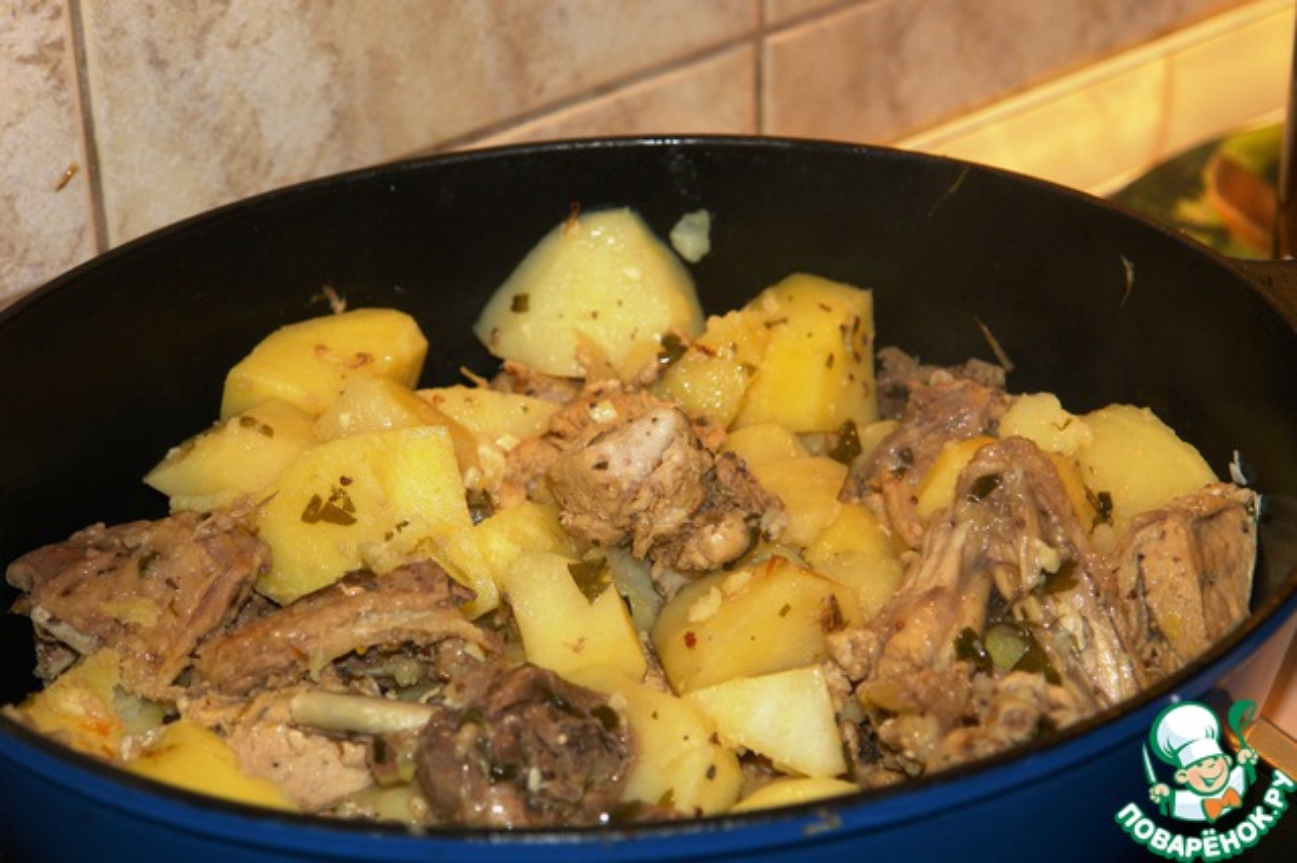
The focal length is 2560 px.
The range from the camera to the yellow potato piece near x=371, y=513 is 22.3 in.
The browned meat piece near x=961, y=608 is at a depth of 21.0 in.
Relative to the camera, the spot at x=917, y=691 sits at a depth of 20.1 in.
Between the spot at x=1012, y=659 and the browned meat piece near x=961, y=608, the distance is 0.6 in.
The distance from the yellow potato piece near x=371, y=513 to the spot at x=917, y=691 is 5.2 in.
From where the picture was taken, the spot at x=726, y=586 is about 22.1 in away.
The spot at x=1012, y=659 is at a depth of 21.2 in.
